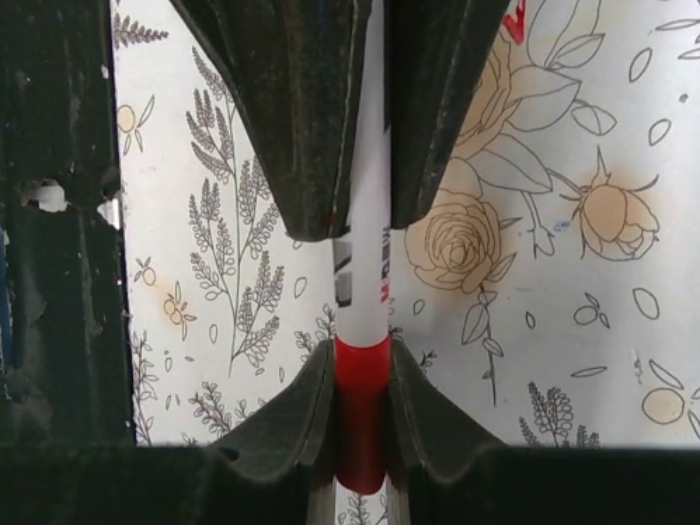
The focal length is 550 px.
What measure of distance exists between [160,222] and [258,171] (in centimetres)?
4.1

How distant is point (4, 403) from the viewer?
23.0 centimetres

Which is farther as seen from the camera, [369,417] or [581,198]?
[581,198]

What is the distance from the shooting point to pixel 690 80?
11.8 centimetres

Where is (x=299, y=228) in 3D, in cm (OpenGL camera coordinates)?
(-0.8, 0.5, -9.0)

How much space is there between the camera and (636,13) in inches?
4.76

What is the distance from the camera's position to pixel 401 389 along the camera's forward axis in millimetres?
105

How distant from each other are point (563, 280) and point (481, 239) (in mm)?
22

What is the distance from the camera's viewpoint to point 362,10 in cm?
6.1

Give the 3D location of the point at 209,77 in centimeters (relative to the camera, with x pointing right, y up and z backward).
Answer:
(-4.2, 5.5, -16.8)

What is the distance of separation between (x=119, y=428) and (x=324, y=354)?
0.384ft

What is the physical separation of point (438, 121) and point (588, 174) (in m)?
0.066

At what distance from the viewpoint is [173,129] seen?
176mm

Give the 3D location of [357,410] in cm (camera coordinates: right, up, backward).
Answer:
(0.1, -3.0, -10.9)

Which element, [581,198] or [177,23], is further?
[177,23]

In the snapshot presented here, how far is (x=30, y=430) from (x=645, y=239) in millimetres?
236

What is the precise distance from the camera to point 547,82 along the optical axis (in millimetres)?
130

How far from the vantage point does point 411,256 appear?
15.0cm

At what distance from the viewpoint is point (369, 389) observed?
4.20 inches

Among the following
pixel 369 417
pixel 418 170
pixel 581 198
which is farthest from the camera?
pixel 581 198

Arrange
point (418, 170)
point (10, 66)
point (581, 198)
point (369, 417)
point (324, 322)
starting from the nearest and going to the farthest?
point (418, 170), point (369, 417), point (581, 198), point (324, 322), point (10, 66)

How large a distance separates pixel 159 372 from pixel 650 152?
164mm

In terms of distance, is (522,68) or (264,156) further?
(522,68)
